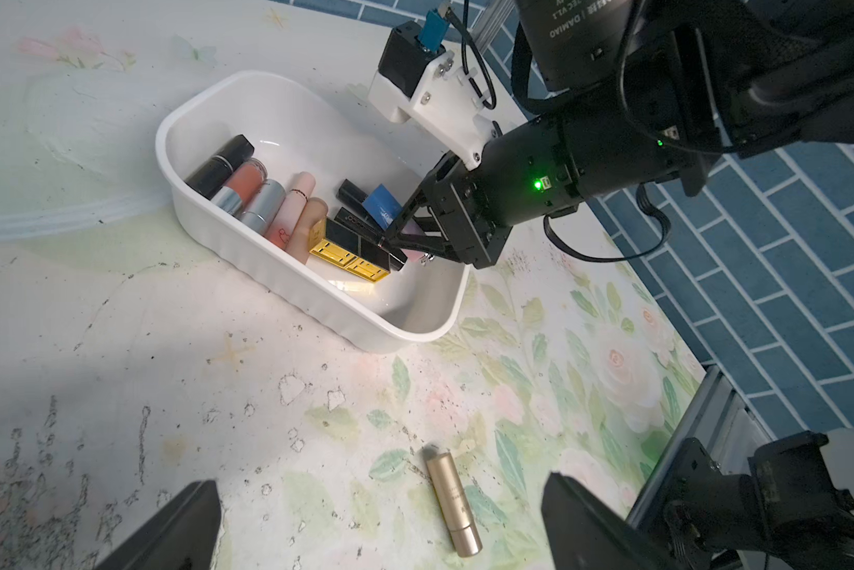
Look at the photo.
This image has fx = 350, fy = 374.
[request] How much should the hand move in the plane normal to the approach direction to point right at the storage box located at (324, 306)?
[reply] left: 4.2 cm, then down: 4.2 cm
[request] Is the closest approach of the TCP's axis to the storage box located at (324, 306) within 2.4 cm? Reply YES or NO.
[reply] NO
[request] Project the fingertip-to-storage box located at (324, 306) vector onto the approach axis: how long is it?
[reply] 16.4 cm
